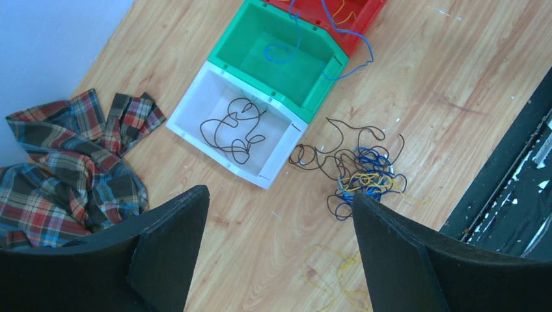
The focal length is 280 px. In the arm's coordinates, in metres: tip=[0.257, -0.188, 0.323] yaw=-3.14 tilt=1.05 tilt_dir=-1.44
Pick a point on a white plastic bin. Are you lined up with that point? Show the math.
White plastic bin: pixel (217, 88)
Spot straight below the gripper: (324, 202)
Gap right in the picture ≈ -0.176 m
Gap up in the picture ≈ 0.189 m
Picture right, in the arm's axes = (cos(yaw), sin(yaw)) = (cos(-3.14), sin(-3.14)) = (-1.000, -0.002)
Picture up, in the arm's axes = (-sin(yaw), cos(yaw)) = (0.002, -1.000)
Move = gap right × picture right + gap up × picture up = -0.176 × (-1.000, -0.002) + 0.189 × (0.002, -1.000) = (0.176, -0.189) m
Goal = tip + move = (0.257, -0.188) + (0.176, -0.189) = (0.433, -0.377) m
Distance to move = √(0.176² + (-0.189)²) = 0.258 m
Lined up (within 0.02 m)? 0.258 ≥ 0.02, so no
